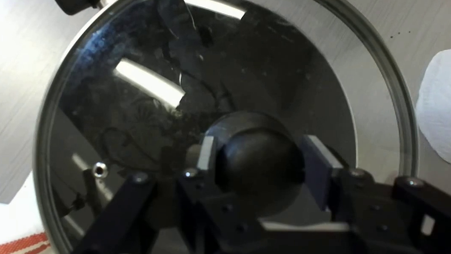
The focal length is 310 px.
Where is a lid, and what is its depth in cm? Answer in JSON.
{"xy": [223, 41], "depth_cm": 20.6}
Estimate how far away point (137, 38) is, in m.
0.202
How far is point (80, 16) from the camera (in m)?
0.321
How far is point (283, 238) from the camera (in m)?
0.087
